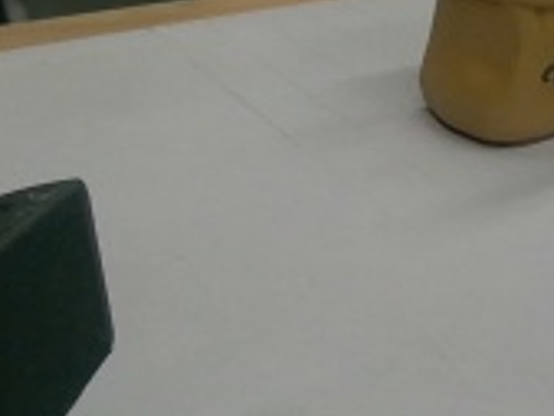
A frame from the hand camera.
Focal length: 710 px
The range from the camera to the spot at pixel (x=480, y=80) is 0.283 meters.
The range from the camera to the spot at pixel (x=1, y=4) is 1.597 meters.
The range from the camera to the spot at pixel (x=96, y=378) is 0.194 meters.
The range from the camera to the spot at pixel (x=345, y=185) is 0.273 meters.
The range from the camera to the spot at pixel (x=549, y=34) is 0.268 meters.
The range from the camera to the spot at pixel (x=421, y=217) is 0.252 meters.
